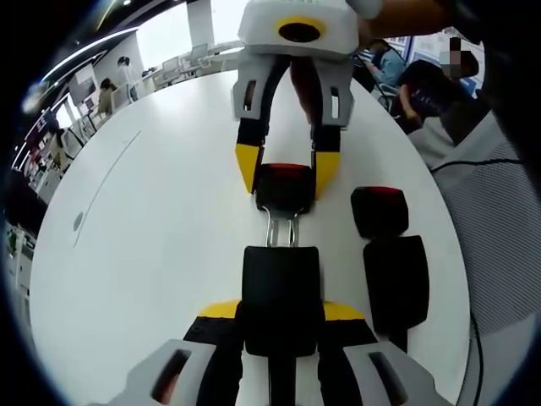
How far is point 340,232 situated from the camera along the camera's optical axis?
15.4 cm

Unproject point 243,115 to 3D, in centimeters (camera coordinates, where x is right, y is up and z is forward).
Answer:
(-3.0, 8.7, 13.5)

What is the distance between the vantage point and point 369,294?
0.120 m

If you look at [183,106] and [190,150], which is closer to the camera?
[190,150]

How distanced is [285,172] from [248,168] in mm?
34

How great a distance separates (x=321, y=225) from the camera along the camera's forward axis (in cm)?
15.8

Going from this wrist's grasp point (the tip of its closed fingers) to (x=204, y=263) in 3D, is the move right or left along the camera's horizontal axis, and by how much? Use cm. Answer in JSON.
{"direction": "left", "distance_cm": 6.6}

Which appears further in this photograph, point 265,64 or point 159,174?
point 159,174

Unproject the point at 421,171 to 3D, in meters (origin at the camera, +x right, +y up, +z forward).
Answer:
(0.214, 0.068, 0.202)

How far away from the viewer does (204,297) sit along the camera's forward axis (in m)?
0.125

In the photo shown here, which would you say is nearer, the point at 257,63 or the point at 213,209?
the point at 257,63

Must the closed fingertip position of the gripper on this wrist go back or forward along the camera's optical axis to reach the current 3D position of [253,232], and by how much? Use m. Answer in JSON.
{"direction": "forward", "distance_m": 0.039}

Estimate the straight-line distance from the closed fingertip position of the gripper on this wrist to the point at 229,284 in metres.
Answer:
0.046

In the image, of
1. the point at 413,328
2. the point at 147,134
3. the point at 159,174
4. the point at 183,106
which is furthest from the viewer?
the point at 183,106

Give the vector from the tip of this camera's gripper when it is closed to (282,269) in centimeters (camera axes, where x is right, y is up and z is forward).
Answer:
(-0.1, 2.6, -0.7)

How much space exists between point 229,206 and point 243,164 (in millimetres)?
43

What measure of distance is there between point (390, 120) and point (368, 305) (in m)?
0.345

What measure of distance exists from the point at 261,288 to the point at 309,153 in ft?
0.545

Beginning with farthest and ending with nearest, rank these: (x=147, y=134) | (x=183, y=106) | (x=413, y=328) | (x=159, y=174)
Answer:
(x=183, y=106) > (x=147, y=134) > (x=159, y=174) > (x=413, y=328)

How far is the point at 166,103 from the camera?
338mm

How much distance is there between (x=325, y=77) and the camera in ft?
0.364

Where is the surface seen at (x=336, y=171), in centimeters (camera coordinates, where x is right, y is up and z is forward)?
(6.6, 5.1, 19.2)

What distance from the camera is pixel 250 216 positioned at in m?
0.162

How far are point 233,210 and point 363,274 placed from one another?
0.429 ft

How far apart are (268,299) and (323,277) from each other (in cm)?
5.4

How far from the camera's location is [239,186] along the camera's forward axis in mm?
181

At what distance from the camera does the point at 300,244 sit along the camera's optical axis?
149mm
